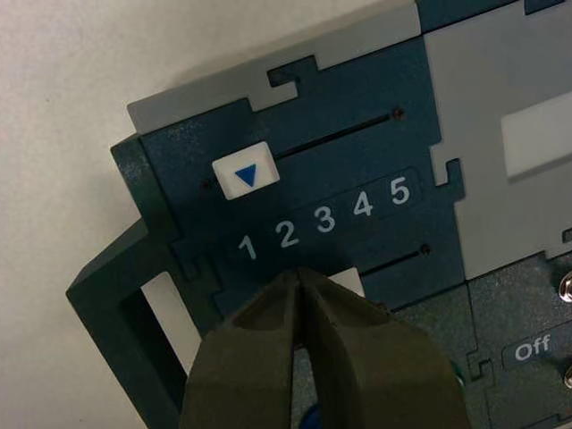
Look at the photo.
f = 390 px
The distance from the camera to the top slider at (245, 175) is 116 mm.
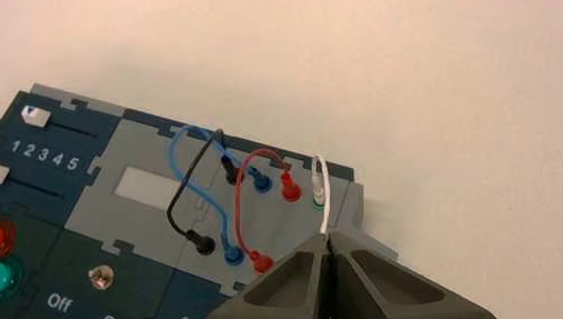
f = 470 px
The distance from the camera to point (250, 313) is 84 mm.
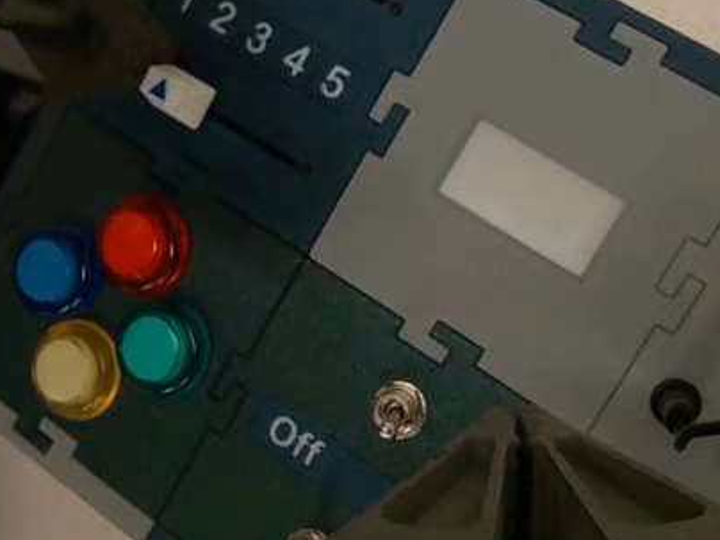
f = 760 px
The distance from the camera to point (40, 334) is 268 mm.
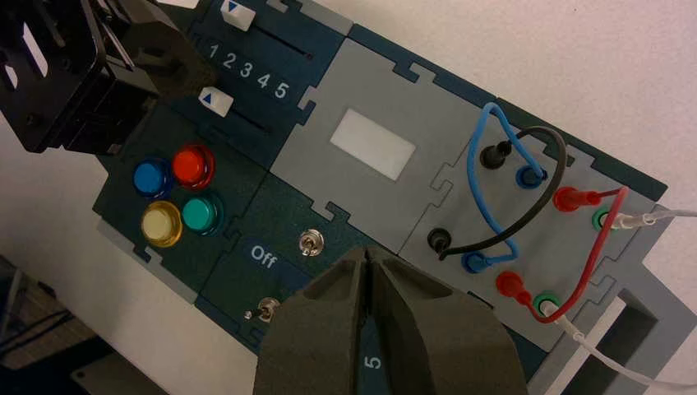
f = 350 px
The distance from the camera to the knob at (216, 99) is 227 mm.
